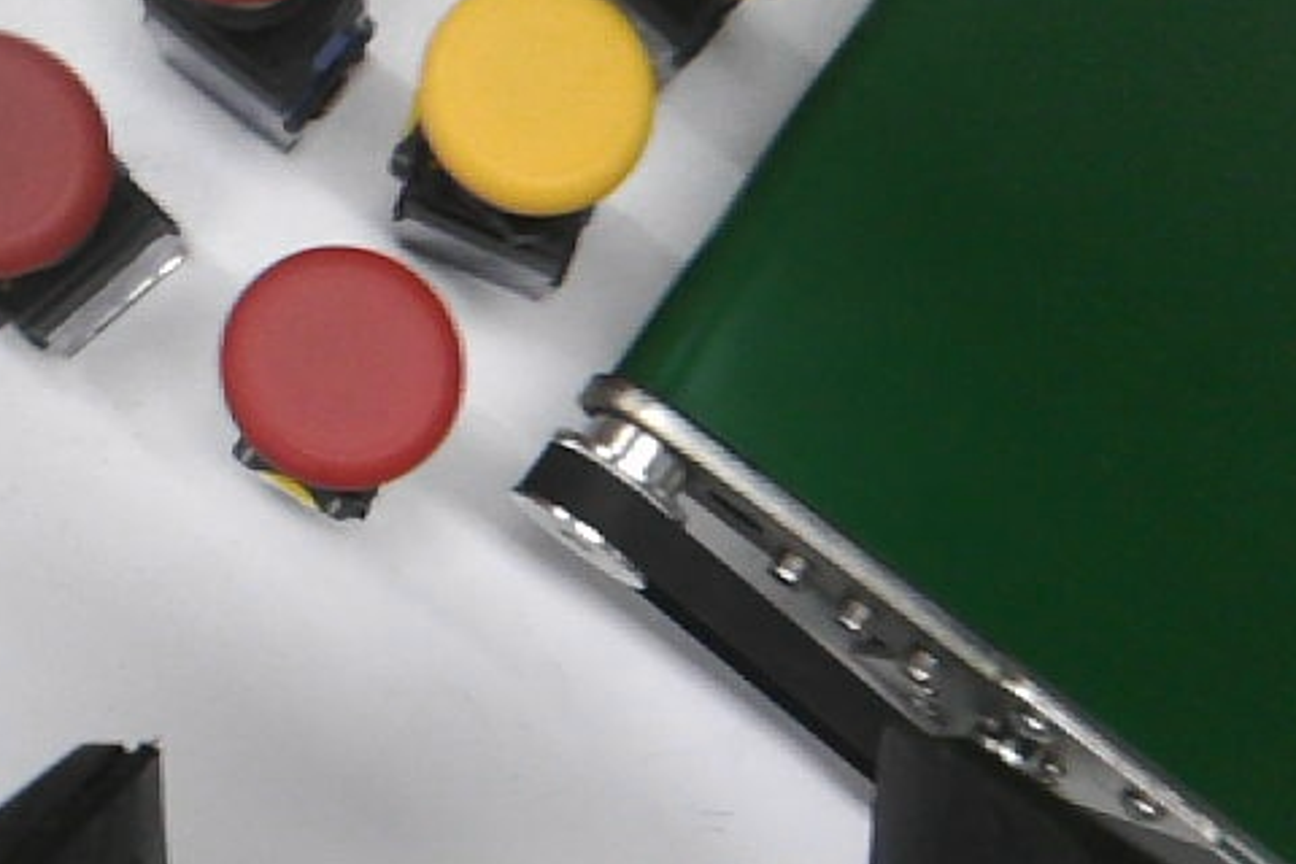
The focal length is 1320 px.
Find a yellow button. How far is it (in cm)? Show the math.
Position in the image: (538, 85)
Opposite edges: (430, 41), (643, 148)
Size in pixels = sqrt((643 - 430)^2 + (148 - 41)^2) = 238 px
Actual size ≈ 3.8 cm
Depth = focal length * actual size / size in pixels = 1320 * 3.8 / 238 = 21.1 cm
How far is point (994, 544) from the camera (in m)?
0.222
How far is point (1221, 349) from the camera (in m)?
0.228
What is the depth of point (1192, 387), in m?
0.228
